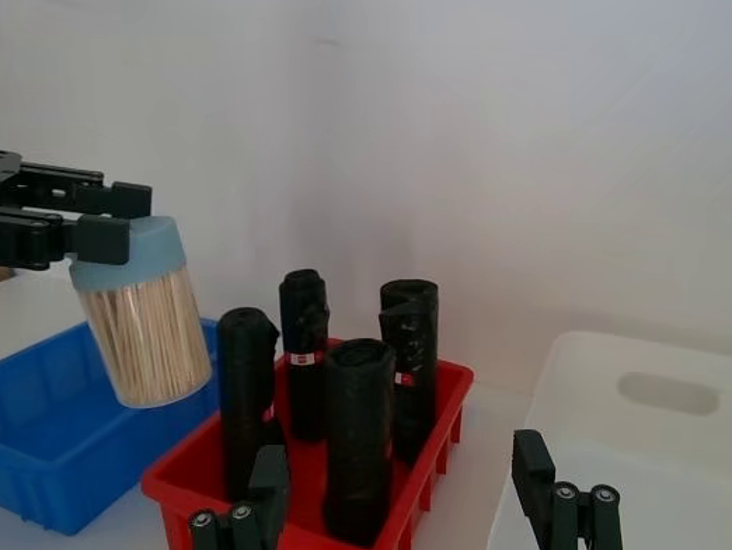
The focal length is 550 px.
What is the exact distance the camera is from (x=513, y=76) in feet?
1.612

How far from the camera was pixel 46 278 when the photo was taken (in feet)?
2.846

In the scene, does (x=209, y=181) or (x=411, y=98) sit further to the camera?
(x=209, y=181)

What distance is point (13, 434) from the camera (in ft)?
1.699

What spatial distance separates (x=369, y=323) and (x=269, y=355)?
0.894 ft

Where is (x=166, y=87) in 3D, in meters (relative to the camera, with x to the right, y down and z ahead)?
(-0.236, -0.221, 0.663)

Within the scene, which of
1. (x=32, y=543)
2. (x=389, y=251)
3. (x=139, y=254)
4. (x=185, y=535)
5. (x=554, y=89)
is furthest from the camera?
(x=389, y=251)

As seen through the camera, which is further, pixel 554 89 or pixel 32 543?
pixel 554 89

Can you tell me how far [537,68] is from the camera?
480mm

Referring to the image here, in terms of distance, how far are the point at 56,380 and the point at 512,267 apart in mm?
470

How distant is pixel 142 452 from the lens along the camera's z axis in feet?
1.515

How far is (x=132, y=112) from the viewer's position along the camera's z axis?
27.44 inches

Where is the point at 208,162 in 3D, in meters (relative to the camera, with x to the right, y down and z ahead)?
(-0.189, -0.136, 0.673)

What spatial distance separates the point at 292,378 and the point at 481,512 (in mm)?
194

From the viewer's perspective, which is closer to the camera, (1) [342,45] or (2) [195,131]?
(1) [342,45]

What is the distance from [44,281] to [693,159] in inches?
34.44

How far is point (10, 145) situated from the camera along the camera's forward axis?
2.668 ft

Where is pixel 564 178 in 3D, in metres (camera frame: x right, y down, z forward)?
(0.183, -0.088, 0.501)

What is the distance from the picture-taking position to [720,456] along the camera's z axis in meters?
0.442

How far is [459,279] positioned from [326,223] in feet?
0.539

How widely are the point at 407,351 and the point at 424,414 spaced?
62 mm

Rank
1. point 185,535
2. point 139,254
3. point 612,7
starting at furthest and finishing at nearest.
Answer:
point 612,7 → point 185,535 → point 139,254

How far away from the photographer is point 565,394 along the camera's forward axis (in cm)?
47.8
